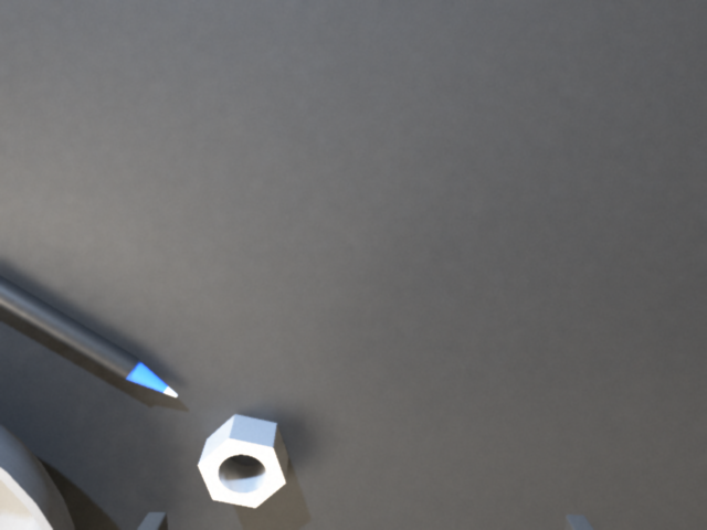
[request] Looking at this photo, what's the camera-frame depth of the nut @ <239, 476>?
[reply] It's about 18.8 cm away.
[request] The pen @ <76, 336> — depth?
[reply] Close to 16.6 cm.
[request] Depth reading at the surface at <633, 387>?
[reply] 18.9 cm from the camera.
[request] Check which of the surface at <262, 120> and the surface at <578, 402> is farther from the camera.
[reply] The surface at <578, 402>, I'd say.
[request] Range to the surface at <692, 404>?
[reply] 19.3 cm from the camera.
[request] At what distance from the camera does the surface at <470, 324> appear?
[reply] It's 17.8 cm away.
